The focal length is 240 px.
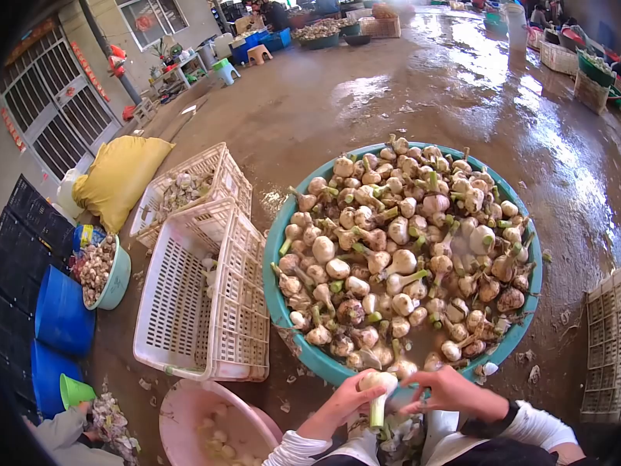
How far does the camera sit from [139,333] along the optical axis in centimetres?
58.2

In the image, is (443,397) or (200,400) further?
(200,400)

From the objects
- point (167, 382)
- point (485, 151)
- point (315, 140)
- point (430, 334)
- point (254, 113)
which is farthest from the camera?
point (254, 113)

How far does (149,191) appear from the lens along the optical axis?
3.511 feet

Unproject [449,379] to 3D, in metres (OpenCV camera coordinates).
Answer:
(0.197, 0.219, 0.257)

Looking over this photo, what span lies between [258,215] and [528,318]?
1047 mm

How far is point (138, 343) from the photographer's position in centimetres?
56.5

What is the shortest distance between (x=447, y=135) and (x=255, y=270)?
1070mm

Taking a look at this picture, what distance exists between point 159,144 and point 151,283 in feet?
5.58

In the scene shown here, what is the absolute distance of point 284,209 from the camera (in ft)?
2.29

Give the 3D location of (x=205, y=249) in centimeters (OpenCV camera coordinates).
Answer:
(-43.7, 6.9, 92.0)

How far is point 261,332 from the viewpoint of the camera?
0.71 metres

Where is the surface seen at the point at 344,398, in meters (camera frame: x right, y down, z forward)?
(0.049, 0.269, 0.316)

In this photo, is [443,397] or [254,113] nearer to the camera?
[443,397]

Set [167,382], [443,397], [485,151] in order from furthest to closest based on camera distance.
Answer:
1. [485,151]
2. [167,382]
3. [443,397]

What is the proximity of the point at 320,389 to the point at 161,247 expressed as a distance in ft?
2.36

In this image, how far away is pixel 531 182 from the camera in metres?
0.68

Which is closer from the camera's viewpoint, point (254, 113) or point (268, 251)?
point (268, 251)

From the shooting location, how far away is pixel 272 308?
55.4 centimetres

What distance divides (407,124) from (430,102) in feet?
0.98

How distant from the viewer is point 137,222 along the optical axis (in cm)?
92.8

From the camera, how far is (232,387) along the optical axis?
2.144 ft

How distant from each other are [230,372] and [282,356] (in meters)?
0.21
